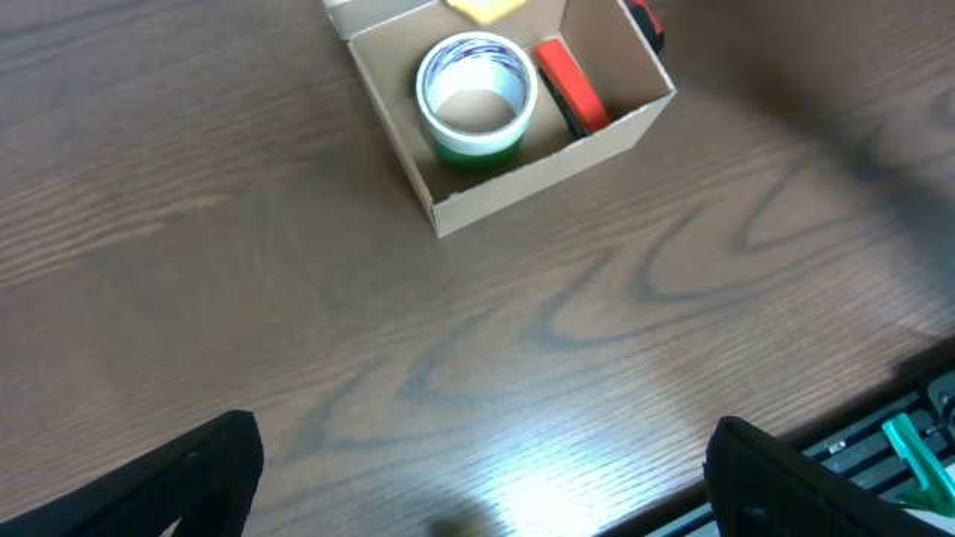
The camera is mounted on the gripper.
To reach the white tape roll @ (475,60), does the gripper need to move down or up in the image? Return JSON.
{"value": "up"}
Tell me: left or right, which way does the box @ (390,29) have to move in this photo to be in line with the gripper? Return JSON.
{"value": "right"}
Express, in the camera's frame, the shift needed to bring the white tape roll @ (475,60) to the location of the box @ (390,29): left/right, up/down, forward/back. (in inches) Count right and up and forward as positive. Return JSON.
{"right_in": -2.4, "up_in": 0.2, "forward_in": -1.6}
